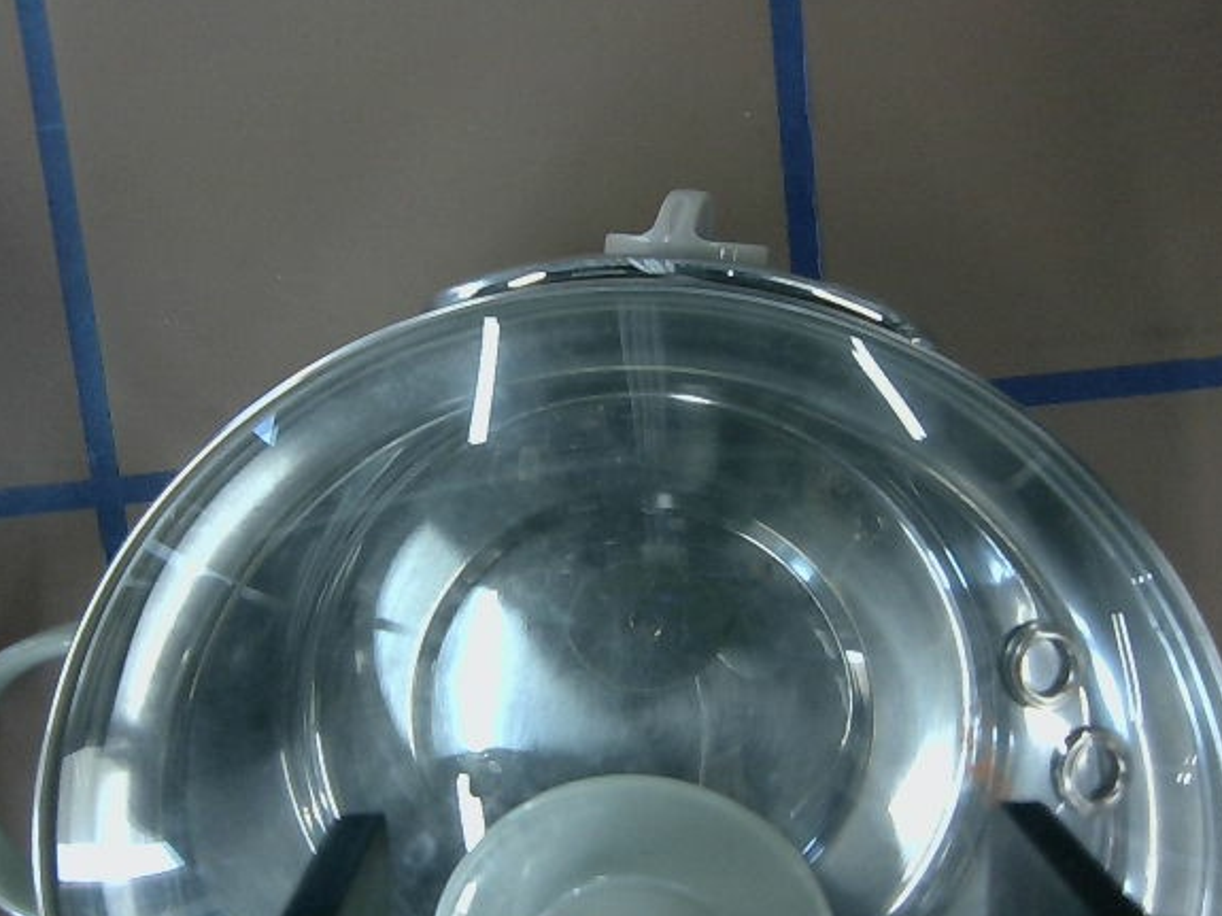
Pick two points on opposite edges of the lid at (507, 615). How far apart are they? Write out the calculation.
True size ≈ 21.1 cm
Endpoints: (88, 615), (1195, 615)
Size in pixels = 1195 - 88 = 1107 px
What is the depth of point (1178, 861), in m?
0.193
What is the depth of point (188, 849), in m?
0.217
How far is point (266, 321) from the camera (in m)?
0.323
